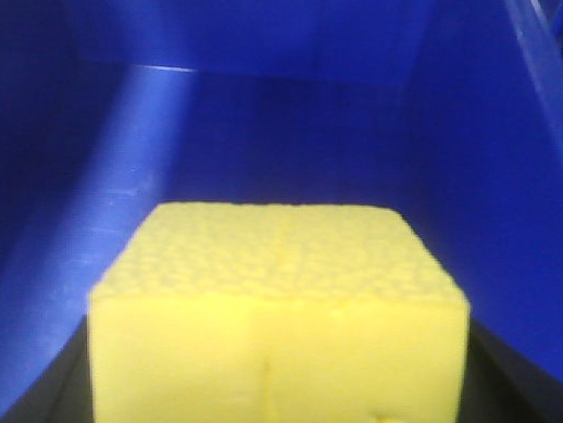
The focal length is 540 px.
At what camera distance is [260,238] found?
92mm

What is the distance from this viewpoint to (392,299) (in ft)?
0.250

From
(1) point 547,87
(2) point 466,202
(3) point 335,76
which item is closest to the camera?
(1) point 547,87

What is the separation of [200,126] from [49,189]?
0.440 feet

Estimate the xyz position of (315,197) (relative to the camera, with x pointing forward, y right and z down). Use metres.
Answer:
(0.427, 0.027, -0.011)

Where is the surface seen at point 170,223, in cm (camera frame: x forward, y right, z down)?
(9.8, -2.0, 0.2)

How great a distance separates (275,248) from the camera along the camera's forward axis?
0.291 ft

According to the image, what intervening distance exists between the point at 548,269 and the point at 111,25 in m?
0.412

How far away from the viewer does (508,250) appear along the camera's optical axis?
280 millimetres

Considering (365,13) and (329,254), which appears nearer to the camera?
(329,254)

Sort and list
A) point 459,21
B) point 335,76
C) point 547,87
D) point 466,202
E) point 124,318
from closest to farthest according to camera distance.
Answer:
point 124,318 < point 547,87 < point 466,202 < point 459,21 < point 335,76

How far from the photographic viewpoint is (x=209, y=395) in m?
0.075

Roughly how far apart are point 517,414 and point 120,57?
0.498m

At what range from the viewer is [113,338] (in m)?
0.073

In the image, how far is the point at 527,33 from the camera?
0.297 m

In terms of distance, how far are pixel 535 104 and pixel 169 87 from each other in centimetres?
33.0

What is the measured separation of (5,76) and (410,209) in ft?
1.040

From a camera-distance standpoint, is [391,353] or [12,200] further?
[12,200]

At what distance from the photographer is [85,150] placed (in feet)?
1.451

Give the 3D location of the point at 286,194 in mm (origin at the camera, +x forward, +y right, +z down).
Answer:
(427, 4, -14)

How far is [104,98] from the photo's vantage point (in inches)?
19.01

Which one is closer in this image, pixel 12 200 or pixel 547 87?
pixel 547 87

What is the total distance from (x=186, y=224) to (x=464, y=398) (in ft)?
0.182
